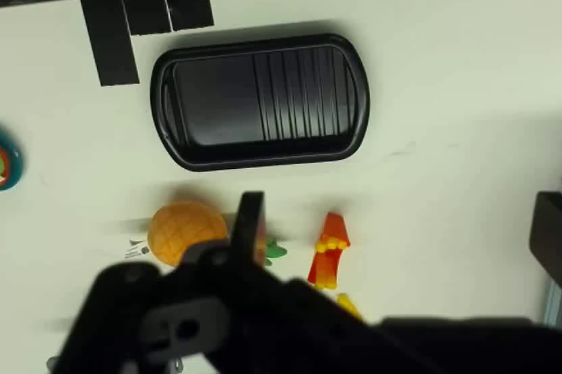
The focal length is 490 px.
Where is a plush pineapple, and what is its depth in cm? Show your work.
Location: (185, 231)
Edge pixels: (148, 247), (217, 209)
Size in pixels = √((217 − 148)² + (247 − 209)²) = 79 px
Actual size ≈ 9.6 cm
Depth = focal length × actual size / size in pixels = 490 × 9.6 / 79 = 59.5 cm
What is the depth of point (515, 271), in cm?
67.6
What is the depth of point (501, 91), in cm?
58.2
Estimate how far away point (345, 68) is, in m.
0.575
